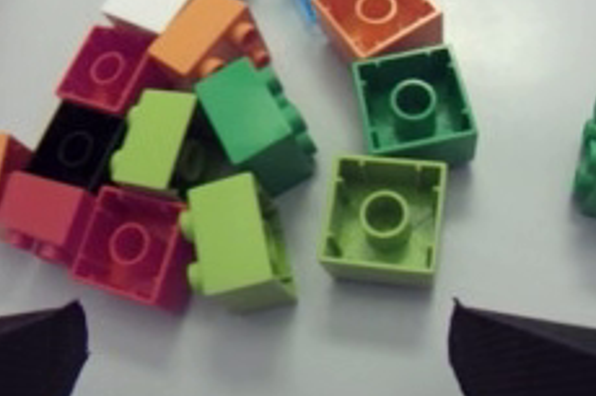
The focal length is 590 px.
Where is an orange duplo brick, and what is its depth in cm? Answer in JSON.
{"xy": [213, 34], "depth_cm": 18.4}
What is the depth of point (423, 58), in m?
0.174
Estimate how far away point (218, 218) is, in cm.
15.8
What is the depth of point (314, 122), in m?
0.197
